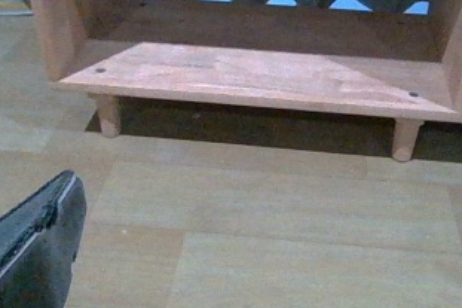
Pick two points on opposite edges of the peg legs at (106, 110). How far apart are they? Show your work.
Real span ≈ 6.7 cm
Edge pixels: (105, 95), (108, 138)
Apparent span = √((108 - 105)² + (138 - 95)²) = 43 px
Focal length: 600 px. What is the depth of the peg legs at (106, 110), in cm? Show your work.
Distance from the camera = focal length × real span / apparent span = 600 × 6.7 / 43 = 93.5 cm
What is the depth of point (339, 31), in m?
0.987
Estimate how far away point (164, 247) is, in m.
0.749
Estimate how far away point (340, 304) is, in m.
0.688
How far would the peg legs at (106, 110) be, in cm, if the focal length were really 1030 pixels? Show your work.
Distance from the camera = focal length × real span / apparent span = 1030 × 6.7 / 43 = 160.5 cm
